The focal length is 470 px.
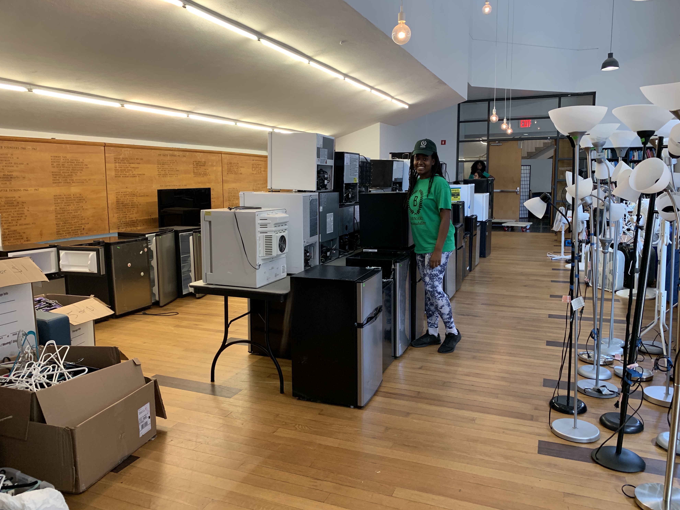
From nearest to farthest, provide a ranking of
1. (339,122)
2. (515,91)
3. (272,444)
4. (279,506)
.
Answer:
(279,506) → (272,444) → (339,122) → (515,91)

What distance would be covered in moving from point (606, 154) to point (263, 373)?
3.02 m

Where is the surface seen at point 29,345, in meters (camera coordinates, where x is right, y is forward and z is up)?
(-1.65, 2.50, -0.48)

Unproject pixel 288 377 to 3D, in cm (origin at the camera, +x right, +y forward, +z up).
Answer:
(-38, 353, -92)

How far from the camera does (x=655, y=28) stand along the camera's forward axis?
10915 mm

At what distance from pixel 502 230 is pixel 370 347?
448 inches

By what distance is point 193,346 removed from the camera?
4.20 m

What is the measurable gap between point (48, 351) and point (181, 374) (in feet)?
3.57

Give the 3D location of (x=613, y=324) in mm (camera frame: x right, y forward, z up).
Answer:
(2343, 4071, -597)

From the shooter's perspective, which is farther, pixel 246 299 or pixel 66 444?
pixel 246 299

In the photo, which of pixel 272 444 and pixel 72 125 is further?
pixel 72 125

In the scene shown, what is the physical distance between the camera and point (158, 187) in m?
6.57

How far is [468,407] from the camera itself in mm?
3004

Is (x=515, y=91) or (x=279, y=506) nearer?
(x=279, y=506)

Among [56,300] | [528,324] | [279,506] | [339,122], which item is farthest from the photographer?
[339,122]

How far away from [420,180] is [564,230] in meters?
5.99

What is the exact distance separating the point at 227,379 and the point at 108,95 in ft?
10.4

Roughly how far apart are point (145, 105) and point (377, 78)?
3389mm

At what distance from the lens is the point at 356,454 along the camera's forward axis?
247cm

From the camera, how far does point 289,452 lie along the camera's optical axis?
2.50 meters

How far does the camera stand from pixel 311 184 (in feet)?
12.2

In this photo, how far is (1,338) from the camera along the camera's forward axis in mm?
2411

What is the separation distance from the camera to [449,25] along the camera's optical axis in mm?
8506
